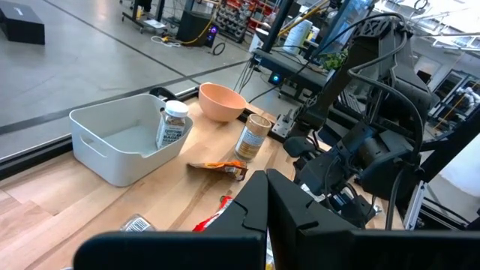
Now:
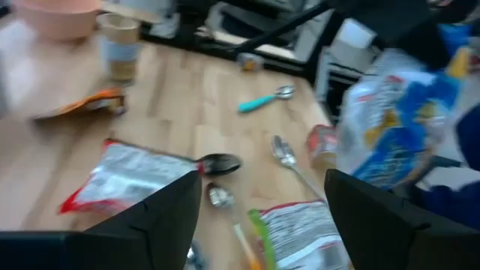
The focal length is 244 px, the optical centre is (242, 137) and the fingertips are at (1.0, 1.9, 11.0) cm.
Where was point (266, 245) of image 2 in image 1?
out of view
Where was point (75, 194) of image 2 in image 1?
[202, 223]
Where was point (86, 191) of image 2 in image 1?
[210, 224]
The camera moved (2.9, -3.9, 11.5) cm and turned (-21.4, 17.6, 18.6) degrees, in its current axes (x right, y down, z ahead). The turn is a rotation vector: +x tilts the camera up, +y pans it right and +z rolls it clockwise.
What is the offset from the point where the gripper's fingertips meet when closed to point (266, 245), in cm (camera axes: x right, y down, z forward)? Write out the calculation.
Same point in image 1: out of view, so can't triangulate
Estimated depth: about 28.8 cm
Right of the camera: about 2.9 cm
Down from the camera: about 12.9 cm
Offset = (right, down, depth) - fingertips = (2.9, 12.9, 28.8) - (1.0, 1.9, 11.0) = (1.9, 11.0, 17.8) cm
Between the fingers? no
